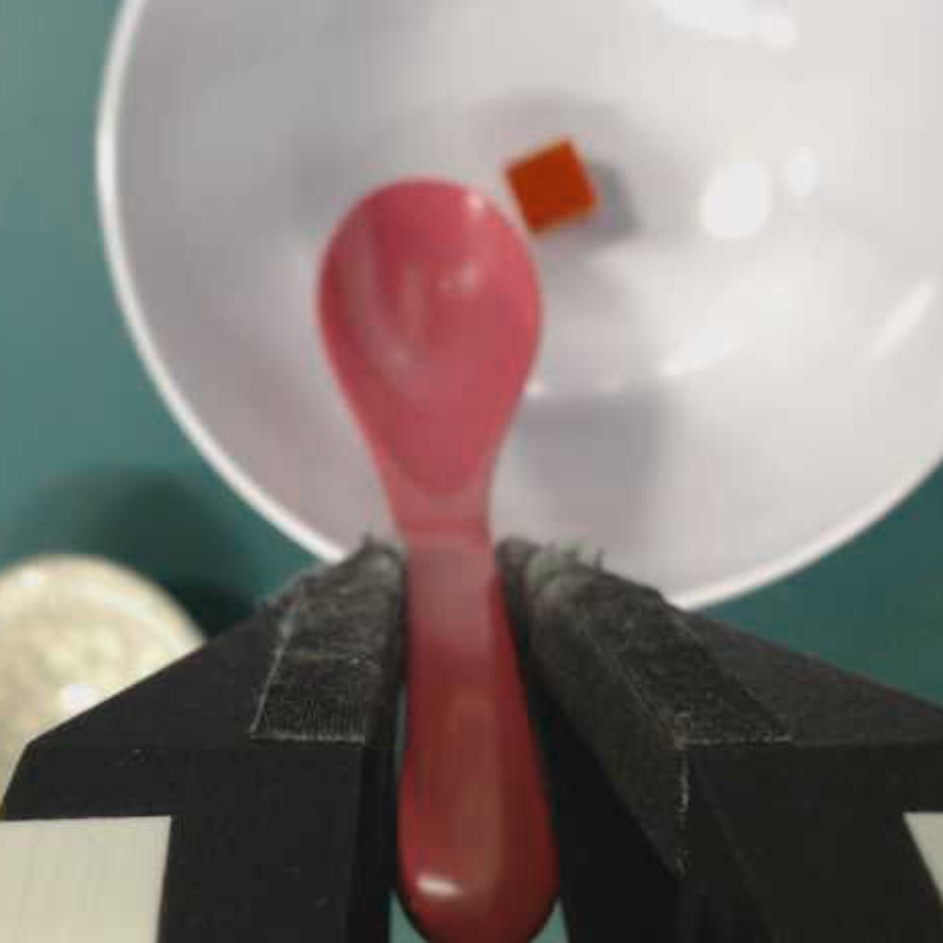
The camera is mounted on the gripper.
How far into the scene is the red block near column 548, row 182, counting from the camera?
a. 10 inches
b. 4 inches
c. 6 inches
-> a. 10 inches
